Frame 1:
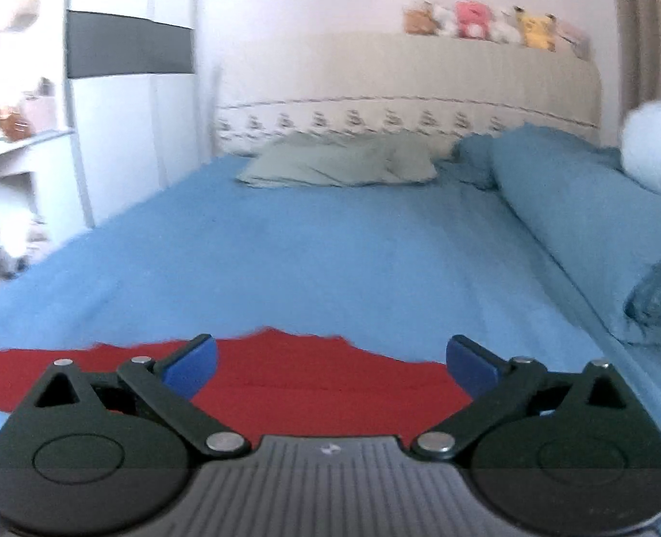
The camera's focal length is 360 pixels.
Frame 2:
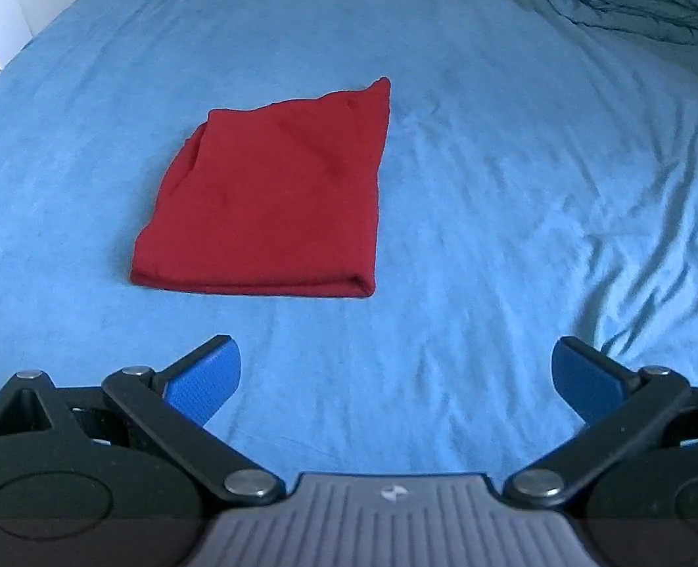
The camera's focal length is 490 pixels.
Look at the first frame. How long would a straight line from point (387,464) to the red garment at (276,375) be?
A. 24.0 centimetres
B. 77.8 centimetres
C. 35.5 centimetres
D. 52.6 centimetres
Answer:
C
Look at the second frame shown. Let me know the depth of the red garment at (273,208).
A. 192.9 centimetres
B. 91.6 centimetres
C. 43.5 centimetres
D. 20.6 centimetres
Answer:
C
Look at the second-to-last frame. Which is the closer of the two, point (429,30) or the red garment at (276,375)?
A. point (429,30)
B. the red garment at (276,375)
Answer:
B
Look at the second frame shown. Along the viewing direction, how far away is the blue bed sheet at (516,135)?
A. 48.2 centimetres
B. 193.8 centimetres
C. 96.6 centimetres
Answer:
A
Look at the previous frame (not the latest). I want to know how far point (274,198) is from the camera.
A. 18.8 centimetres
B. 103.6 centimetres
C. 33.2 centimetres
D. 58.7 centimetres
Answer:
B
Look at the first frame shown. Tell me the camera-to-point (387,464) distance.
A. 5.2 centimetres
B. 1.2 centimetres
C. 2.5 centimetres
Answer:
A
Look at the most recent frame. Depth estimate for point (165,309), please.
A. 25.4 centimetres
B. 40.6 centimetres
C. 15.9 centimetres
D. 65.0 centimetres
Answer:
B
